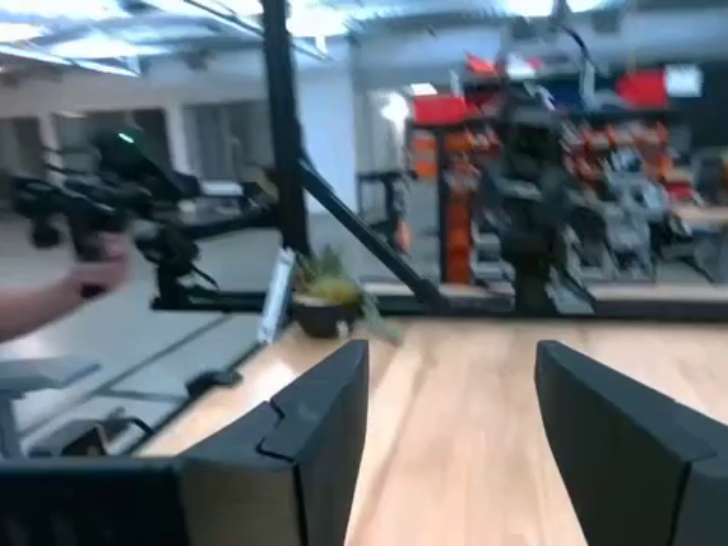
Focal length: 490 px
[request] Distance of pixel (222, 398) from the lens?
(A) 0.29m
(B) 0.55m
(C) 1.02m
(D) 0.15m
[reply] B
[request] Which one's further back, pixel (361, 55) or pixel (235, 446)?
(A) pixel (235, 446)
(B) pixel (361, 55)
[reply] B
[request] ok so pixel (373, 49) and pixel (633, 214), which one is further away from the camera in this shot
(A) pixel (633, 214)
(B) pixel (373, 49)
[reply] B
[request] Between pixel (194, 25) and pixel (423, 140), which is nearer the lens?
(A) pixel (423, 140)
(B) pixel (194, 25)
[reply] A
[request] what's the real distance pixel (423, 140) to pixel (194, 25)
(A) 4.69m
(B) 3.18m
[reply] B
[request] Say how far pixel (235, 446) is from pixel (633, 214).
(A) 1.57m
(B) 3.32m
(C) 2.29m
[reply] C
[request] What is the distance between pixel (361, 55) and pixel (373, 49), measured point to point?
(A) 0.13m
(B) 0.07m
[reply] A
